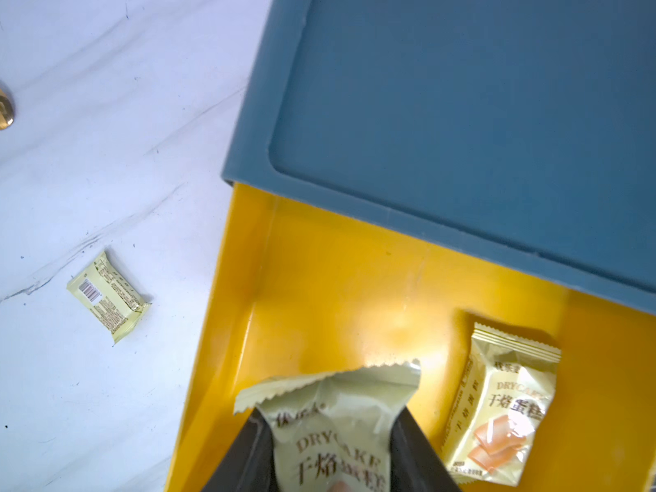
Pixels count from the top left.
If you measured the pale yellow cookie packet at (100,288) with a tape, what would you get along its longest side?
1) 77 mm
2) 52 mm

1)

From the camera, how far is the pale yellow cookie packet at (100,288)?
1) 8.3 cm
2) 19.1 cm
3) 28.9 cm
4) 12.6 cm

3)

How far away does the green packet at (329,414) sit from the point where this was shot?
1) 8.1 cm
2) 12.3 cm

1)

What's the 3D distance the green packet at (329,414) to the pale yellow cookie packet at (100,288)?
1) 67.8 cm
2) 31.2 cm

2)

